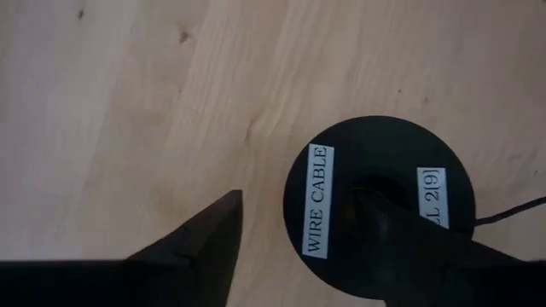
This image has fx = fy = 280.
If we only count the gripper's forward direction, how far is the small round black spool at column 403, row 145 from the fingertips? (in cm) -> Roughly 2.4 centimetres ahead of the tips.
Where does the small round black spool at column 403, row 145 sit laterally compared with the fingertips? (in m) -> 0.049 metres to the right to line up with the small round black spool at column 403, row 145.
